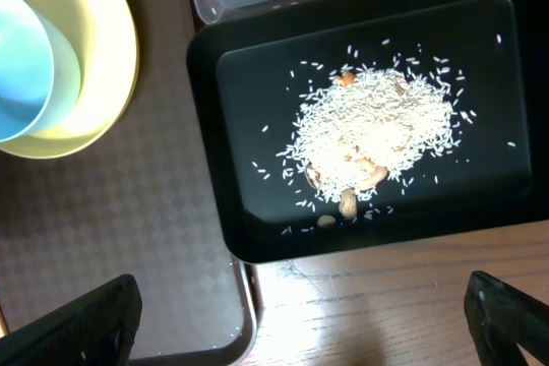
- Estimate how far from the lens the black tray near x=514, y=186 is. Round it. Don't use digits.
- Twenty-eight centimetres.
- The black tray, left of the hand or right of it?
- Right.
